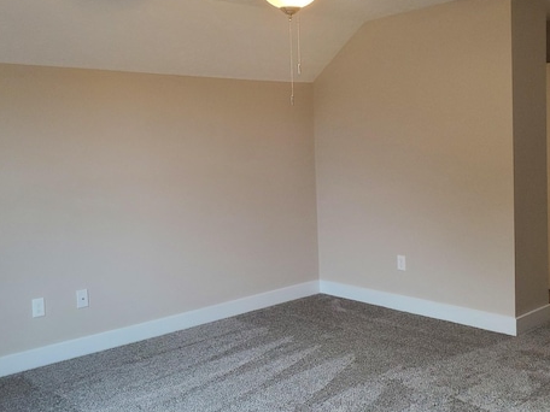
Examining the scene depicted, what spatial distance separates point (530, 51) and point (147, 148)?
271 cm

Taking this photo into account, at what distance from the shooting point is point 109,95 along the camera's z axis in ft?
12.5

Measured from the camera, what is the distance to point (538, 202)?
3950mm

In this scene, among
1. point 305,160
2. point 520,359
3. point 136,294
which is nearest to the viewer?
point 520,359

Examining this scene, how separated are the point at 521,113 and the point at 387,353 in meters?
1.80

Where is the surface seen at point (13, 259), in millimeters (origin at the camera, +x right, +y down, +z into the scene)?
(-1587, 324, 3476)

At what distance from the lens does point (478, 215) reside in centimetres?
396

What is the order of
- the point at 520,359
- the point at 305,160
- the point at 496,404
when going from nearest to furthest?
1. the point at 496,404
2. the point at 520,359
3. the point at 305,160

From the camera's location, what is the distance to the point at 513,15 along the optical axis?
3616 millimetres

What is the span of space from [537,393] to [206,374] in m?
1.79

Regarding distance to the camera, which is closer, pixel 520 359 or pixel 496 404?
pixel 496 404

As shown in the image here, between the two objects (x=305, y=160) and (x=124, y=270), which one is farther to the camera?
(x=305, y=160)

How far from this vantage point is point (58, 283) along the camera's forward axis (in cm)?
366

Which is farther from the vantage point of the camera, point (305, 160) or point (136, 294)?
point (305, 160)

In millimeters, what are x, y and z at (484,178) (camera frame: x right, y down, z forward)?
(1433, -188, 3886)

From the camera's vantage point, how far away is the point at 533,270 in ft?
13.0

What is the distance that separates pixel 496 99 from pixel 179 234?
2.41 m

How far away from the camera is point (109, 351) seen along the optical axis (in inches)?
151

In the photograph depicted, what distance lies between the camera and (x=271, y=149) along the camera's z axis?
186 inches

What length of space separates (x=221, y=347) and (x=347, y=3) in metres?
2.46

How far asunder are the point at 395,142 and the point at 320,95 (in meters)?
0.89

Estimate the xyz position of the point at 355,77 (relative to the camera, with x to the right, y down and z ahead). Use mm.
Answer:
(659, -1057, 4616)

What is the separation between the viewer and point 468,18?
3.81 m
